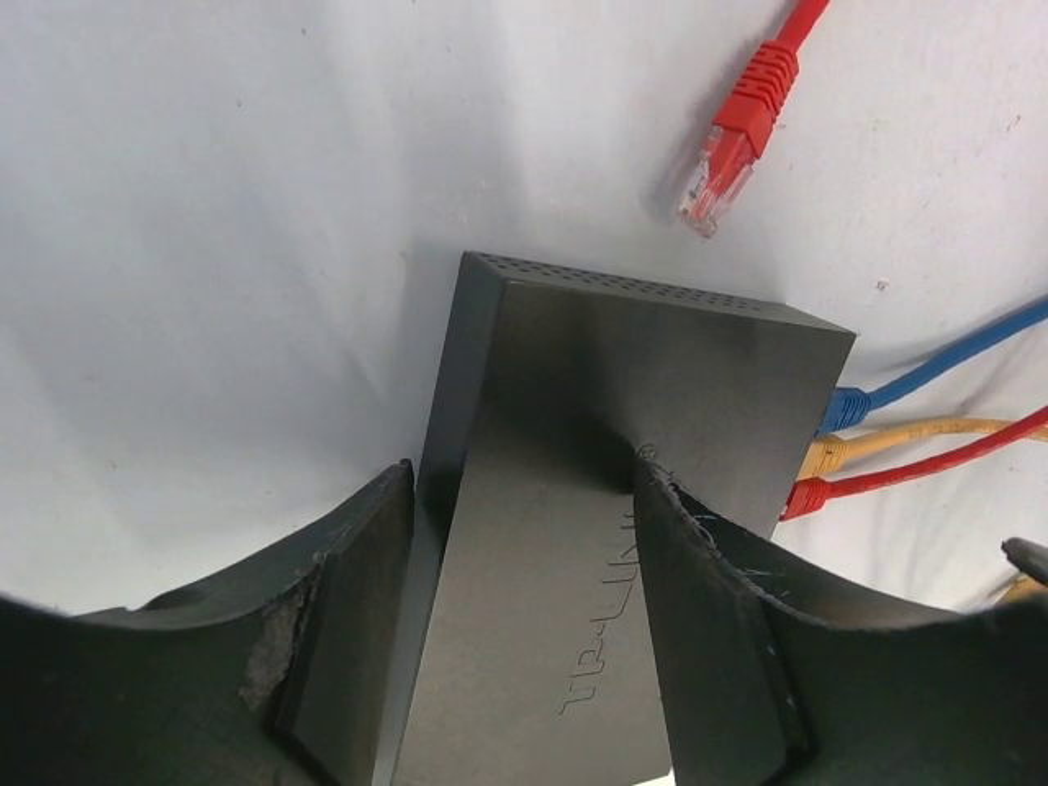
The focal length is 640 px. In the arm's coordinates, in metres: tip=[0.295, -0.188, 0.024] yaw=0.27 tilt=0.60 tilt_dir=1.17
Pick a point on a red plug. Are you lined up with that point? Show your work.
Red plug: at (744, 123)
Spot straight below the gripper: (521, 474)
Offset right in the picture: about 0.058 m
Offset up in the picture: about 0.074 m
Picture right, in the arm's axes = (cos(yaw), sin(yaw)) = (cos(0.27), sin(0.27)) = (0.964, 0.267)
Picture up, in the arm's axes = (-sin(yaw), cos(yaw)) = (-0.267, 0.964)
Move = offset right * picture right + offset up * picture up = 0.058 * (0.964, 0.267) + 0.074 * (-0.267, 0.964) = (0.036, 0.087) m
Target = tip + move = (0.295, -0.188) + (0.036, 0.087) = (0.331, -0.101) m
Distance to move = sqrt(0.036^2 + 0.087^2) = 0.094 m
Lined up (within 0.02 m)? 0.094 >= 0.02, so no
